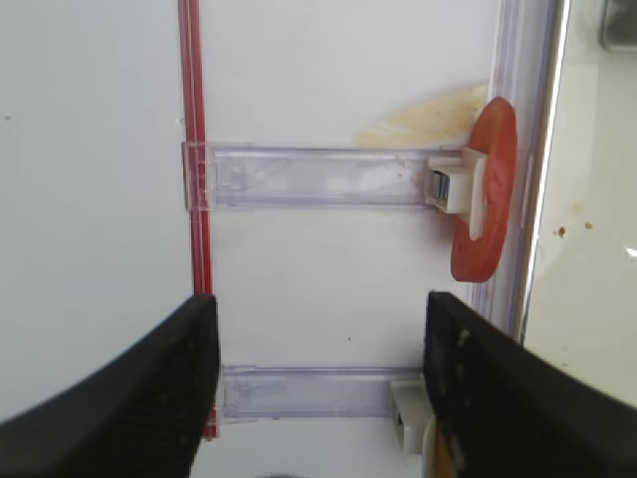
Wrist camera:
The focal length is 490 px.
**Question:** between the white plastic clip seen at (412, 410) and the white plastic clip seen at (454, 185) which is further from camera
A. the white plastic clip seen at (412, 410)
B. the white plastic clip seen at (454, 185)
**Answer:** A.

